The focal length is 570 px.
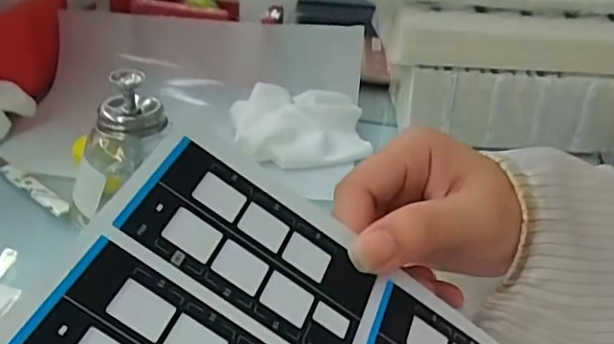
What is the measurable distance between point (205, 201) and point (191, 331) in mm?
54

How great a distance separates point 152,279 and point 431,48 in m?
0.325

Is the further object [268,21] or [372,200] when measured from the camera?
[268,21]

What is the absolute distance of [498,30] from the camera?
1.428ft

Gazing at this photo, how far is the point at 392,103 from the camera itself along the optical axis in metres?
0.555

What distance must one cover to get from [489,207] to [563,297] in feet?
0.185

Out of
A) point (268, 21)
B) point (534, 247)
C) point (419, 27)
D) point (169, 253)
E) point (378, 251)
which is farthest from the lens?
point (268, 21)

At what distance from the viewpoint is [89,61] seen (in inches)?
20.79

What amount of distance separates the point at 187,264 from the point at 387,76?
422mm

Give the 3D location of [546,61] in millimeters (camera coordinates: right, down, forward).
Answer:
(185, -85, 443)

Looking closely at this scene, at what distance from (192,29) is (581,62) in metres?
0.322

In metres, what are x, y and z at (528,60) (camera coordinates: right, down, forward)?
(0.171, -0.086, 0.442)

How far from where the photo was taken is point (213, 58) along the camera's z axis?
1.679 ft

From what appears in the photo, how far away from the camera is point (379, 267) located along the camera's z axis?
0.715ft

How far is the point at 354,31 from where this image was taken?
49.3 centimetres

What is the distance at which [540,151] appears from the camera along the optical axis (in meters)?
0.273

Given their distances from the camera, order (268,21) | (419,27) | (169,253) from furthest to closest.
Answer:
(268,21), (419,27), (169,253)

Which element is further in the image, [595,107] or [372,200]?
[595,107]

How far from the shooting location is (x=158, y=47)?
521mm

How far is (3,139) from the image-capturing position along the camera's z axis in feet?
1.481

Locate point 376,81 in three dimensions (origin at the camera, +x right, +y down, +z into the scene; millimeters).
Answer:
(72, -94, 596)

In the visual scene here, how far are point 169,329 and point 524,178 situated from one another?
0.526 ft

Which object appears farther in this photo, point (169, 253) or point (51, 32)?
point (51, 32)
